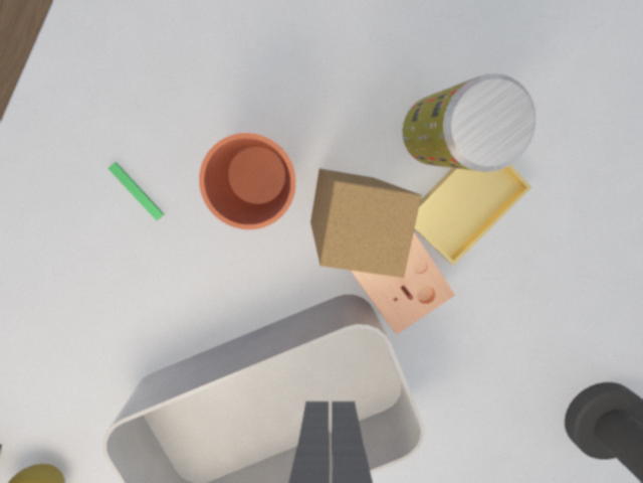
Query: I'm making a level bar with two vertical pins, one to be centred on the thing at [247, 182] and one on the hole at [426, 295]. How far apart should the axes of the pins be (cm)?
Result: 19.6
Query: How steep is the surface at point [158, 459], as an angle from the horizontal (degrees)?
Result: 90
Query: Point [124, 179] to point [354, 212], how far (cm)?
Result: 25.0
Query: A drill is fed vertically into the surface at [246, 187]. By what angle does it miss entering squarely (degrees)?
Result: 0
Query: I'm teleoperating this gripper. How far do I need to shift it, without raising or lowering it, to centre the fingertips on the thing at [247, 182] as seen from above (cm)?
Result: 6.3
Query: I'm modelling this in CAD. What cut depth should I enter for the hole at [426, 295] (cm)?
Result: 1.0
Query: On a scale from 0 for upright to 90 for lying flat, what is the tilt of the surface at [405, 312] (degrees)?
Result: 90
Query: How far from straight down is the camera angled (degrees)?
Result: 13
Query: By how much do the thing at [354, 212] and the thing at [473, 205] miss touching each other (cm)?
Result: 3.8
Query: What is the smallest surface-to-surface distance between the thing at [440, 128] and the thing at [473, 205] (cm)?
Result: 0.6
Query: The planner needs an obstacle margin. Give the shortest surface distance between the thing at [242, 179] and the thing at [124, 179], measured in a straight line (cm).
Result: 6.7
